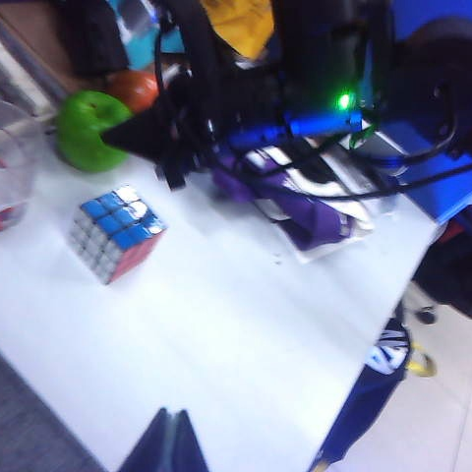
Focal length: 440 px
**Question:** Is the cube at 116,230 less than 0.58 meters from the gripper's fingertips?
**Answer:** yes

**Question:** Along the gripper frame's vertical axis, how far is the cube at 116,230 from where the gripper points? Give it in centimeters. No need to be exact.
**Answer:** 10 centimeters down

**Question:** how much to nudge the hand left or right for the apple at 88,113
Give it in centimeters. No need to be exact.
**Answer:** 12 centimeters to the left

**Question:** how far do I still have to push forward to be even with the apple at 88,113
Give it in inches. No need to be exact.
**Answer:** 15 inches

